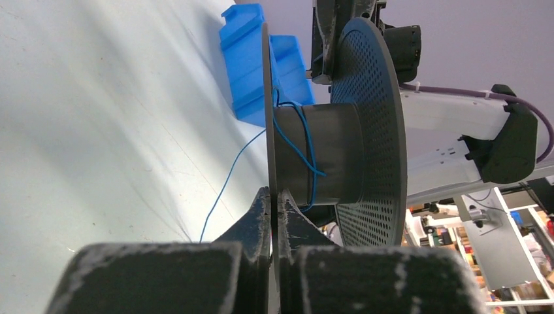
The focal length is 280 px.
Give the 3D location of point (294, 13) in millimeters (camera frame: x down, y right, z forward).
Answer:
(-373, 39, 727)

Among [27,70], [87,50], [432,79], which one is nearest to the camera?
[27,70]

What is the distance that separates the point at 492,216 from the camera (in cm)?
98.1

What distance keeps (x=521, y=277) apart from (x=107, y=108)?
3.914 ft

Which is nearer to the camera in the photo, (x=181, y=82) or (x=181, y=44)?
(x=181, y=82)

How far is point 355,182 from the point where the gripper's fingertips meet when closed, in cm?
6.7

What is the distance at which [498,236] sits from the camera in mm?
952

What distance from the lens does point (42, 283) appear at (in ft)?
0.77

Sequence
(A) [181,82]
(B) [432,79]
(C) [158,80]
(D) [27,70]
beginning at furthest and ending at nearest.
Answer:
1. (B) [432,79]
2. (A) [181,82]
3. (C) [158,80]
4. (D) [27,70]

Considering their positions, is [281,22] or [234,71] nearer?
[234,71]

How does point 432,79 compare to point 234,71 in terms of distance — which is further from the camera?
point 432,79

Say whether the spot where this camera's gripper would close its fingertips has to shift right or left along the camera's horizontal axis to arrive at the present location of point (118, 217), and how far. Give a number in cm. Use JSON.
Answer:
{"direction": "left", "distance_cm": 17.2}

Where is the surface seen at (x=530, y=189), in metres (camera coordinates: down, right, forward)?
(0.097, 0.758, 0.840)

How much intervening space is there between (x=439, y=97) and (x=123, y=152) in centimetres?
42.5

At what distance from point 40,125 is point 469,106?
0.51 m

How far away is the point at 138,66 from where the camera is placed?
15.34 inches

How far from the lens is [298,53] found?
0.63 m

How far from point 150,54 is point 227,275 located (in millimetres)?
455

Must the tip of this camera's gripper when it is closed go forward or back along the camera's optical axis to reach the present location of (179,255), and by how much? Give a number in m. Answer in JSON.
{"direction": "back", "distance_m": 0.116}

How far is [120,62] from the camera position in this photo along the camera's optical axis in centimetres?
36.6

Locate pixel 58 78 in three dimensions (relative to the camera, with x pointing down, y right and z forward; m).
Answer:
(-0.084, -0.235, 0.296)

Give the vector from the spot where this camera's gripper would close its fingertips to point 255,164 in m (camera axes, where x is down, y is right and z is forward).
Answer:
(-0.005, -0.045, 0.396)

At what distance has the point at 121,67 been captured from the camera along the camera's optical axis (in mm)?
365

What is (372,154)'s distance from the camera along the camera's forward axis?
6.83 inches

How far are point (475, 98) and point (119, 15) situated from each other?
517 millimetres

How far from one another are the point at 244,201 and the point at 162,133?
0.18 meters

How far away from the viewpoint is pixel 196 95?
468 millimetres
